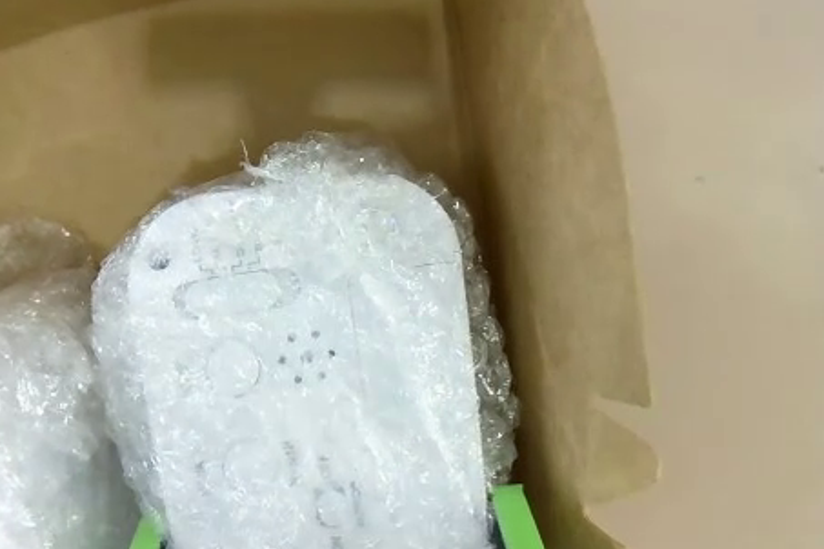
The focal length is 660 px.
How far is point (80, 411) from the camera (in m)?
0.132
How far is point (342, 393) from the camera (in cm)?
12.0
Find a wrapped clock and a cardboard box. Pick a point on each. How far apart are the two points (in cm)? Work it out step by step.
Wrapped clock: pixel (295, 440), depth ≈ 12.1 cm
Cardboard box: pixel (541, 202), depth ≈ 12.8 cm
Difference across the image ≈ 6.8 cm
Depth difference = 12.8 - 12.1 = 0.7 cm
Straight-line distance = √(difference across the image² + depth difference²) = √(6.8² + 0.7²) = 6.8 cm
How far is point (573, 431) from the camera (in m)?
0.134
